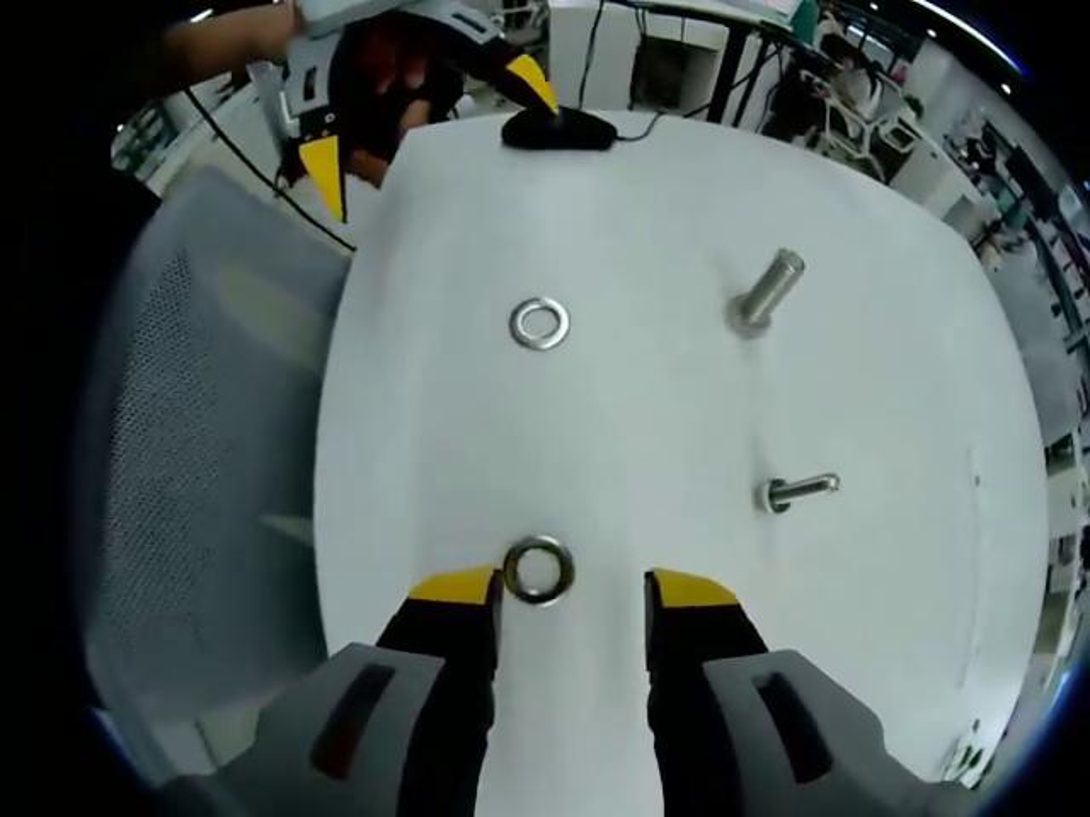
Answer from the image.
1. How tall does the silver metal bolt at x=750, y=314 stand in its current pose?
Approximately 6.6 cm.
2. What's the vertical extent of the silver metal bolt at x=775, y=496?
Approximately 6.1 cm.
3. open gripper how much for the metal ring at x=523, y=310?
Approximately 3.6 cm.
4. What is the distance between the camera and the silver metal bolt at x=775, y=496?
Approximately 16.3 cm.
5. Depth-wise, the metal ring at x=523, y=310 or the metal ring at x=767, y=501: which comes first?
The metal ring at x=767, y=501.
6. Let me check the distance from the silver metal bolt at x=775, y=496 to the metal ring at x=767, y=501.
Approximately 0.6 cm.
